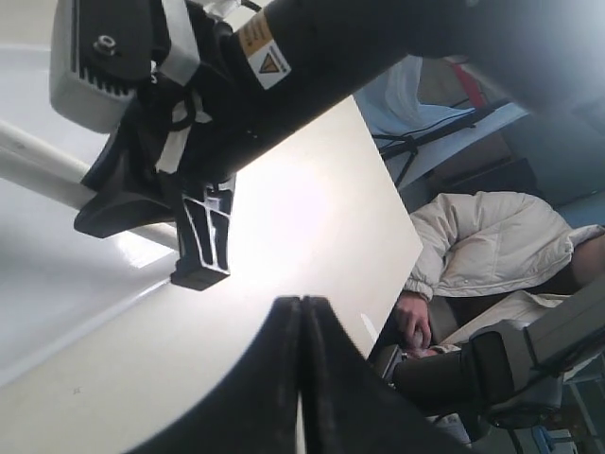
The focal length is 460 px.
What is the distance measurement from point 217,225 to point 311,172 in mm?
422

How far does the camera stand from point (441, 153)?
2068 mm

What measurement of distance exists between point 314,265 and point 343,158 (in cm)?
26.6

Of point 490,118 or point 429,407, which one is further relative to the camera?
point 490,118

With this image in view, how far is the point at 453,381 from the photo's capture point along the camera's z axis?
20.56 inches

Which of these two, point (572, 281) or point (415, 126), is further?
point (415, 126)

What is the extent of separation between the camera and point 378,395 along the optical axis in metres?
0.074

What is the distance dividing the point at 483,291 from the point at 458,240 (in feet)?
0.496

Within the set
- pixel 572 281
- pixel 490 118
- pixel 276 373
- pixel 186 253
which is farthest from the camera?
pixel 490 118

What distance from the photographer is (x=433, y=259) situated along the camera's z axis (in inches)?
45.92

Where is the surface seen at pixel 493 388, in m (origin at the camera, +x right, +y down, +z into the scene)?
(0.203, 0.191, 0.494)

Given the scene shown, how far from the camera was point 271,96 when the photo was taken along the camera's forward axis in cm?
20.5

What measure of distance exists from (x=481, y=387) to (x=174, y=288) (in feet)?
1.144

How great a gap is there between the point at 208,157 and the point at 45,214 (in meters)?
0.142

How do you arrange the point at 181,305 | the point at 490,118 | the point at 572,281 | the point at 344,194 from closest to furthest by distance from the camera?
the point at 181,305 → the point at 344,194 → the point at 572,281 → the point at 490,118

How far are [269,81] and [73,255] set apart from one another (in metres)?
0.191

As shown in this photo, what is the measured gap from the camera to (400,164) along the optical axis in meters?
2.158

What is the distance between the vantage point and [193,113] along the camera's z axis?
0.688 ft

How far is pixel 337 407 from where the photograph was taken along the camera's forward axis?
70 millimetres

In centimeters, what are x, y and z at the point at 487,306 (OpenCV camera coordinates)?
(48.7, 26.3, 122.2)

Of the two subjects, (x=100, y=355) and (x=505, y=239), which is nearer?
(x=100, y=355)

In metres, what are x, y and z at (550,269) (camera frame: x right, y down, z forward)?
(0.613, 0.154, 1.151)

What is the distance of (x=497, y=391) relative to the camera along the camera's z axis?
491 mm
